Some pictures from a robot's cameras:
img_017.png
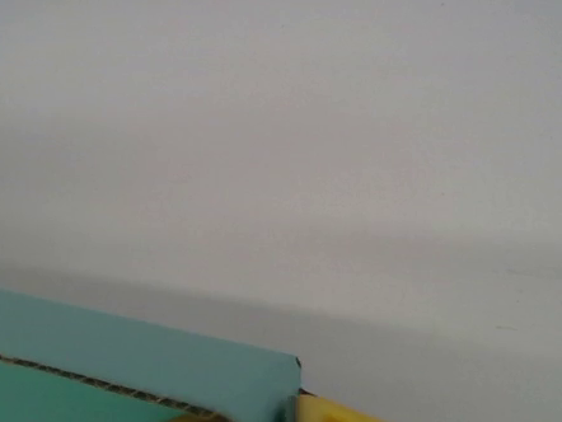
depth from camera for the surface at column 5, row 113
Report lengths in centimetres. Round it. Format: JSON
{"estimate_cm": 39}
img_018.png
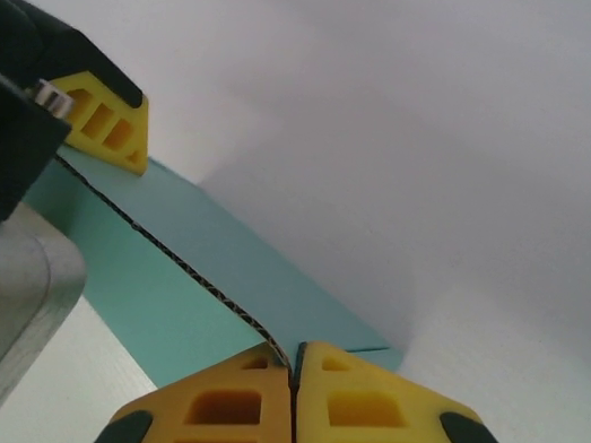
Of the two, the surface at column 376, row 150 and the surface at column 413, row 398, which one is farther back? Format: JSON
{"estimate": "surface at column 376, row 150"}
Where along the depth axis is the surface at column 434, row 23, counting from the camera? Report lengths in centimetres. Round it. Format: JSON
{"estimate_cm": 24}
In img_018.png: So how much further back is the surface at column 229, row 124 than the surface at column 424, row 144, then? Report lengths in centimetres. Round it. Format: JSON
{"estimate_cm": 4}
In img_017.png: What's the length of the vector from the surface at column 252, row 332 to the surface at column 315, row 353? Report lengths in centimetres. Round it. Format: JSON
{"estimate_cm": 3}
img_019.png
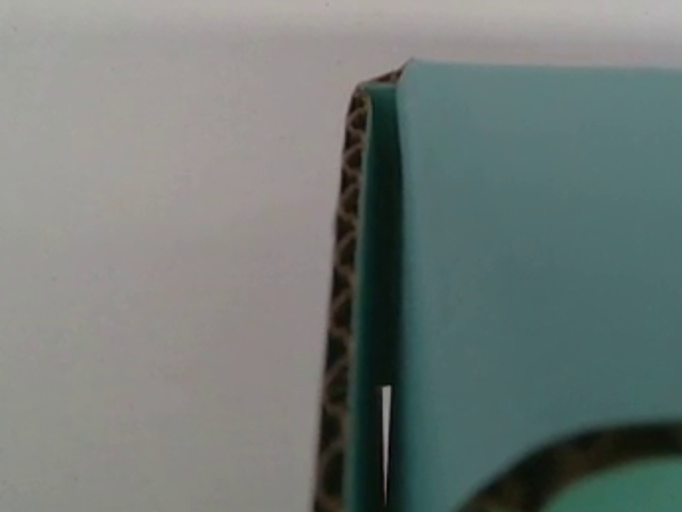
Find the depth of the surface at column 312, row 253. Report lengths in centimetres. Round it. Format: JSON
{"estimate_cm": 20}
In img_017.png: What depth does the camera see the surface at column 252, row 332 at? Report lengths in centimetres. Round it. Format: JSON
{"estimate_cm": 23}
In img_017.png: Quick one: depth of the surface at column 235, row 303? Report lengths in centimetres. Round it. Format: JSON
{"estimate_cm": 24}
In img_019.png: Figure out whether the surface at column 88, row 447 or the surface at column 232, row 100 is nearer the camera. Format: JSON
{"estimate": "surface at column 88, row 447"}
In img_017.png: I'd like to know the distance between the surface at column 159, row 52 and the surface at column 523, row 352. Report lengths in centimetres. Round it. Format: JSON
{"estimate_cm": 36}
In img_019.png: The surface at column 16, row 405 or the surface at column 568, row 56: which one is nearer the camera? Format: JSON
{"estimate": "surface at column 16, row 405"}
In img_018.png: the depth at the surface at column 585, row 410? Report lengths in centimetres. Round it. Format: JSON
{"estimate_cm": 18}
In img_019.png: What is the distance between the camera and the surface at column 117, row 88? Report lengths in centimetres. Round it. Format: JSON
{"estimate_cm": 21}
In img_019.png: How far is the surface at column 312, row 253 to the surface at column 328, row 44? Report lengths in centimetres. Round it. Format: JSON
{"estimate_cm": 7}
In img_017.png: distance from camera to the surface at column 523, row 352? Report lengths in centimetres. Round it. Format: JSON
{"estimate_cm": 21}
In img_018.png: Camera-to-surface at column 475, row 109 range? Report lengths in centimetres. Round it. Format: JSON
{"estimate_cm": 22}
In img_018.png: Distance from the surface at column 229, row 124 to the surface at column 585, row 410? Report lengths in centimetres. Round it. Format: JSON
{"estimate_cm": 23}
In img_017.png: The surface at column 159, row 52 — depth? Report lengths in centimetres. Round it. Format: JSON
{"estimate_cm": 43}
